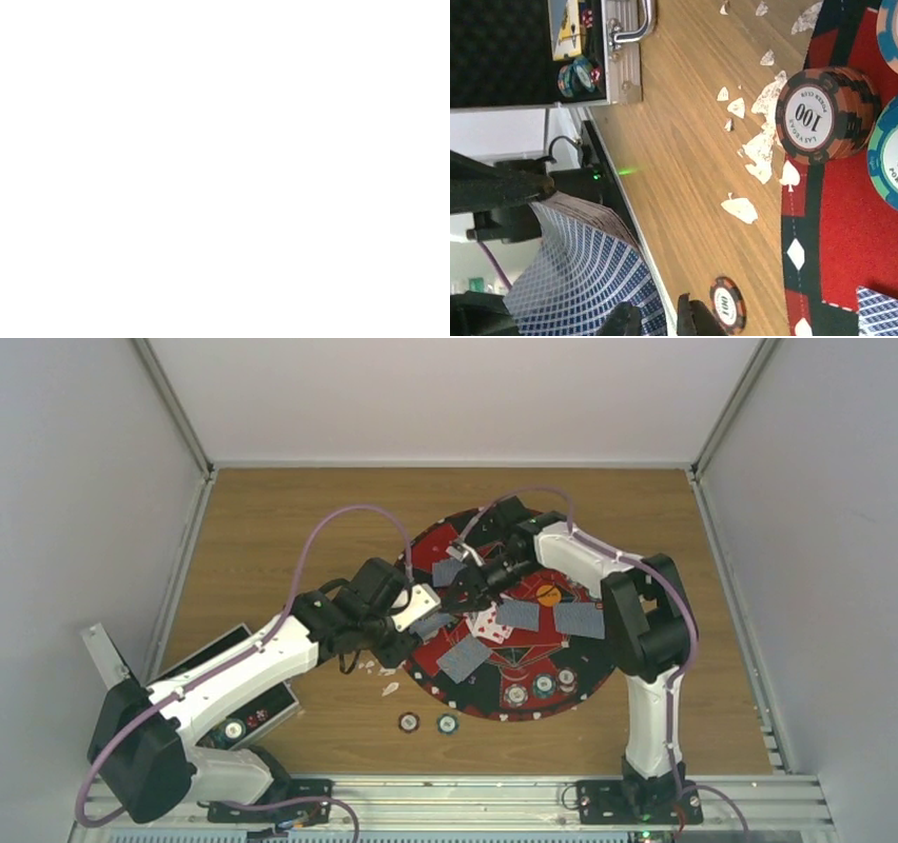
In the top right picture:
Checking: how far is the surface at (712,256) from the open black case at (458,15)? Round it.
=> 40 centimeters
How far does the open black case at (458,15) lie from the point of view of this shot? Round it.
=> 47 centimeters
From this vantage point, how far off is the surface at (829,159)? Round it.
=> 17 centimeters
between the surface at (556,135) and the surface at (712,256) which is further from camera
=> the surface at (556,135)
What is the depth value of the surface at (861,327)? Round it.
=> 18 centimeters
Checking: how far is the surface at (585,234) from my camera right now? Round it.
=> 12 centimeters
